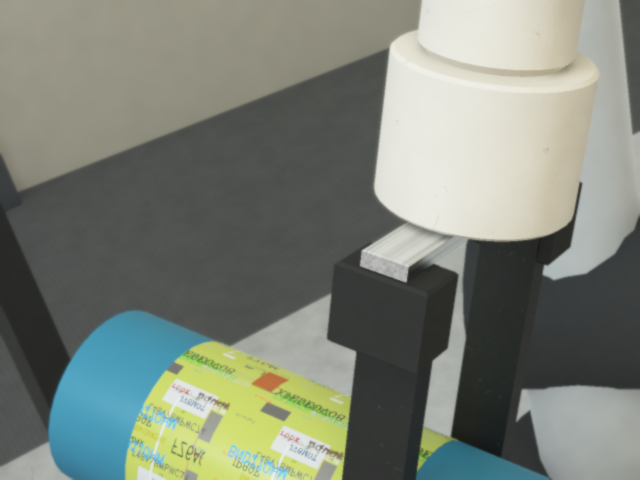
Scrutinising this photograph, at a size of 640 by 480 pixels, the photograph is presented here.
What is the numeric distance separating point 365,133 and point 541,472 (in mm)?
2514

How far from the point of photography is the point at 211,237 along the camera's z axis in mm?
3080

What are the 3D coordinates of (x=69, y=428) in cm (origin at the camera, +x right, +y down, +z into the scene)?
(-9.9, 7.4, 50.4)

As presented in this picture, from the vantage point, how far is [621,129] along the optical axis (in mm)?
720

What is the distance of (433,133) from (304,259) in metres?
2.524

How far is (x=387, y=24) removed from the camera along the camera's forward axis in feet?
12.137

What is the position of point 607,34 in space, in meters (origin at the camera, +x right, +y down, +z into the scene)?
(0.157, -0.112, 0.697)

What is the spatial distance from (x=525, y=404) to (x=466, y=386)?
0.494 metres

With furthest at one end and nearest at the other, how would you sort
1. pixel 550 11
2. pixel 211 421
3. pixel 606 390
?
pixel 606 390, pixel 211 421, pixel 550 11

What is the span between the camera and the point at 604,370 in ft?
2.459

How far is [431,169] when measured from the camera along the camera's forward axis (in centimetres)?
38.1

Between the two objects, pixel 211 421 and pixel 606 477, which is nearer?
pixel 211 421

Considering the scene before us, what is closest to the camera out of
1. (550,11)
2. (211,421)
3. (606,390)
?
(550,11)

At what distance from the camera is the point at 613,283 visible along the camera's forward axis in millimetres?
730

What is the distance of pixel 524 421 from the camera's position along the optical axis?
2.949ft

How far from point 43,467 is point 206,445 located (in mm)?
609

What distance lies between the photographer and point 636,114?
307.5 cm

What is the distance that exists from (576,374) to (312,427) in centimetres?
33.0

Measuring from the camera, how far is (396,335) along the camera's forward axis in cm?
37.4

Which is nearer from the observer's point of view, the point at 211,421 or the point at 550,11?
the point at 550,11

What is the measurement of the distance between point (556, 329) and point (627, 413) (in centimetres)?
9.0

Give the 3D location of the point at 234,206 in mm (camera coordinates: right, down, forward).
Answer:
(-213, -84, 3179)

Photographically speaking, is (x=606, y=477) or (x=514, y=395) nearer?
(x=514, y=395)
